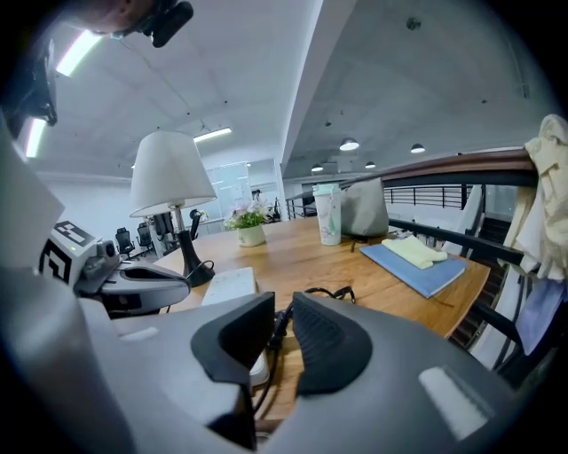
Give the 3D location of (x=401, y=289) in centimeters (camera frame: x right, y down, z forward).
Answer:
(19.6, 10.6, 17.0)

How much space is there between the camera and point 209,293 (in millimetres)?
212

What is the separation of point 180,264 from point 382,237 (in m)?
0.732

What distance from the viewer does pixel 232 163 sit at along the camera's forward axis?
3.768 m

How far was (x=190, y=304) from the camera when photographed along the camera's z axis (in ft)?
0.696

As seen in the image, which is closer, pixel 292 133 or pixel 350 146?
pixel 292 133

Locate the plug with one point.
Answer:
(277, 332)

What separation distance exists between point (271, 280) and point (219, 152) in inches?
182.68

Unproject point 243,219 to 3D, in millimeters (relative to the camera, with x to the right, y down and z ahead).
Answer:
(-159, -26, 505)

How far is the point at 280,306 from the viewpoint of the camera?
0.198 meters

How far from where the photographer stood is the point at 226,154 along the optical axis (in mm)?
3703

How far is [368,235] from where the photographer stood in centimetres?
36.0

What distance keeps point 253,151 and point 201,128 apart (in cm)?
163.4

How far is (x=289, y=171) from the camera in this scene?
543.7 cm

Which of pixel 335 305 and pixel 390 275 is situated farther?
pixel 390 275

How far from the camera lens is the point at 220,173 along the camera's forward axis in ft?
12.344

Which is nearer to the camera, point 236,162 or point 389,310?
point 389,310

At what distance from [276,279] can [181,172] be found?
0.292 meters
